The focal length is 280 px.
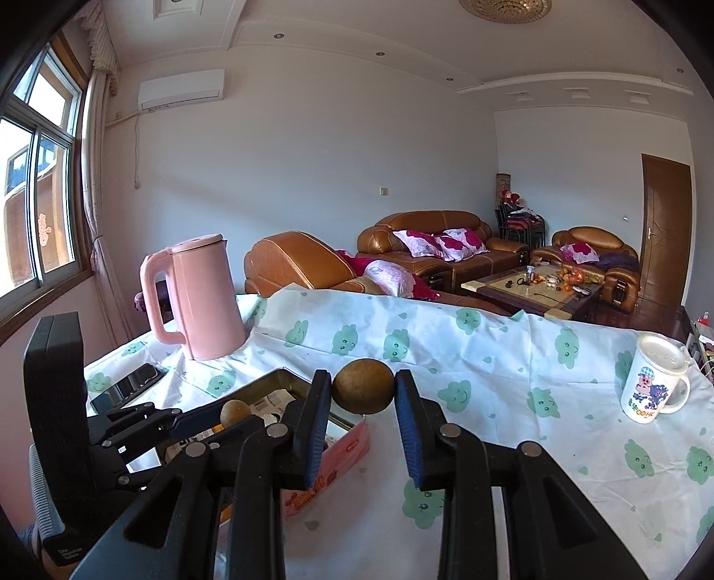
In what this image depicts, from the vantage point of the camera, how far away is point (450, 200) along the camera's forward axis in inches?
133.58

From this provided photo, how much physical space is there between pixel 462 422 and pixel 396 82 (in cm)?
367.6

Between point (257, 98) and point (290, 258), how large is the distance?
6.116 ft

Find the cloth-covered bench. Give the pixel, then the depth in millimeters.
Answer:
(491, 357), 378 millimeters

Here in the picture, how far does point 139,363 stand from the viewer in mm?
397

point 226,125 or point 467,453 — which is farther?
point 226,125

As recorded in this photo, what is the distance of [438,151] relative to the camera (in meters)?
3.110

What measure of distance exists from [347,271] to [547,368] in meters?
1.122

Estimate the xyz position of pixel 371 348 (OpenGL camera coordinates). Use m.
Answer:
(0.019, -0.068, -0.449)

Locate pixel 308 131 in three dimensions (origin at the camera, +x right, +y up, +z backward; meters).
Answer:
(-0.506, 1.717, -2.244)

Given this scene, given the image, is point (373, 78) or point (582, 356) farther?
point (373, 78)

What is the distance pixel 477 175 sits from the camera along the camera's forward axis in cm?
357.8

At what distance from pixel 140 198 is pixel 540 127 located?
5.227 meters

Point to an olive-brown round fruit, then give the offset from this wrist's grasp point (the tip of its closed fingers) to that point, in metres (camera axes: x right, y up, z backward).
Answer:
[363,393], offset (0.000, 0.000, 0.016)

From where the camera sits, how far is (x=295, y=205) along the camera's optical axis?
94.81 inches

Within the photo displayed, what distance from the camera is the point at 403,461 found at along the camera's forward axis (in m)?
0.244

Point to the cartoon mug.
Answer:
[656,384]

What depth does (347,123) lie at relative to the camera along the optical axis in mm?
2410

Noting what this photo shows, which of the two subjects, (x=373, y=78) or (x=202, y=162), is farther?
(x=373, y=78)

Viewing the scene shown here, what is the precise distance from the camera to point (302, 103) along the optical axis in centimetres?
211.1
